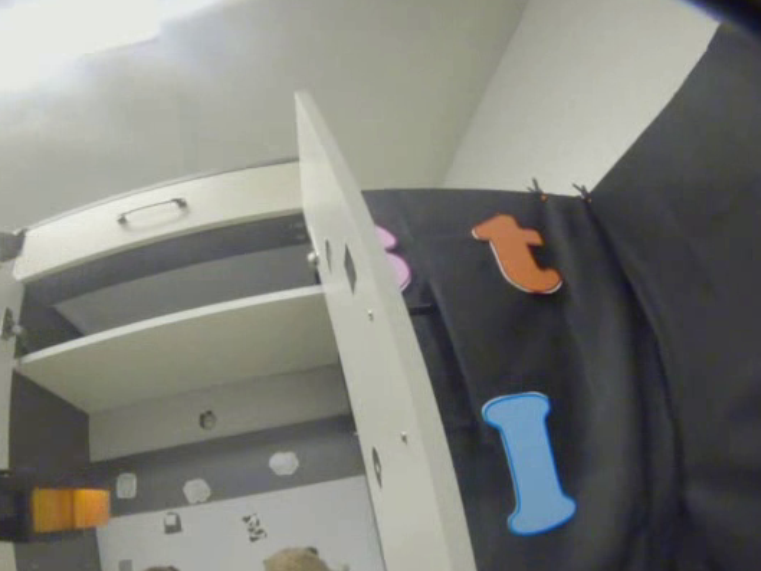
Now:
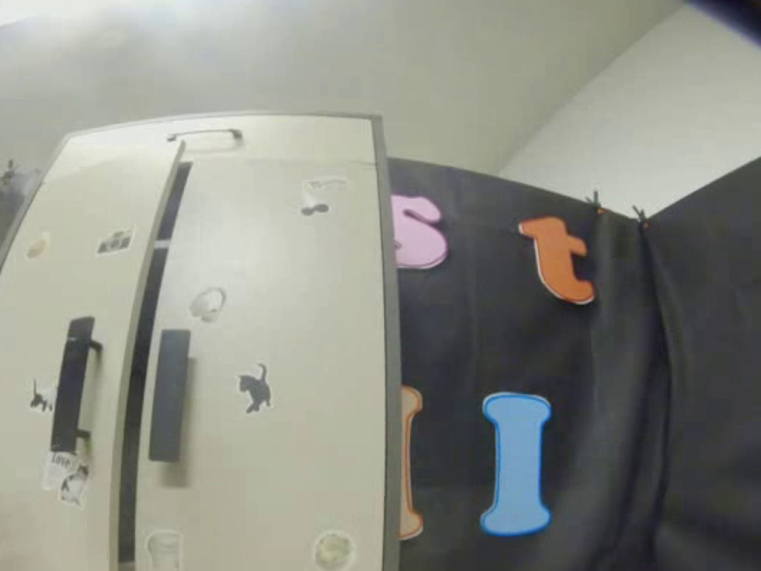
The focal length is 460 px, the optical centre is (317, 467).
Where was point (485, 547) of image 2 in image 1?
[520, 548]
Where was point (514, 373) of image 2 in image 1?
[505, 375]
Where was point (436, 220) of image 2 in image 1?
[392, 246]
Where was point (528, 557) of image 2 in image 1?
[565, 548]
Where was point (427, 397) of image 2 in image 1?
hidden
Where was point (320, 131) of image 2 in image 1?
[257, 183]
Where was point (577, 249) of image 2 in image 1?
[533, 240]
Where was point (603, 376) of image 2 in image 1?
[591, 357]
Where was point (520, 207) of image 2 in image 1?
[468, 213]
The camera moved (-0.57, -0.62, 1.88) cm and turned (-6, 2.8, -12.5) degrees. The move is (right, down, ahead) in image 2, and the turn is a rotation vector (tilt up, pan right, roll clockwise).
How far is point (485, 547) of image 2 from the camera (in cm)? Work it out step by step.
Same point in image 1: (520, 548)
Lens distortion: too large to triangulate
Depth ≈ 84.6 cm
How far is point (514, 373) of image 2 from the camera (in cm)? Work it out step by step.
Same point in image 1: (505, 375)
Lens distortion: too large to triangulate
Depth ≈ 85.0 cm
